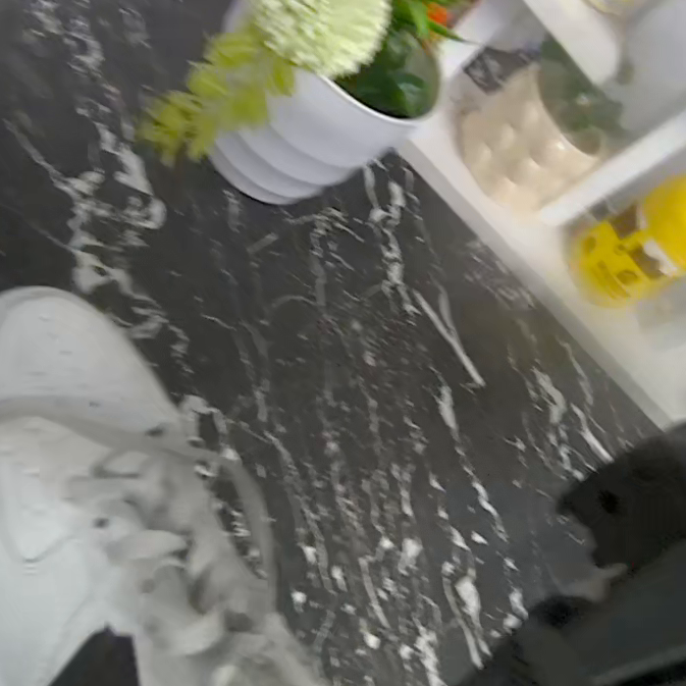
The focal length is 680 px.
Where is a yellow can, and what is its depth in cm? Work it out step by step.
Position in the image: (665, 235)
Edge pixels: (629, 206), (672, 281)
Size in pixels = √((672 - 629)² + (281 - 206)²) = 86 px
Physical size ≈ 6.7 cm
Depth = focal length · physical size / size in pixels = 680 · 6.7 / 86 = 53.0 cm
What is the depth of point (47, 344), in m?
0.26
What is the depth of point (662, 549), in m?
0.17
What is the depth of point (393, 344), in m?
0.46
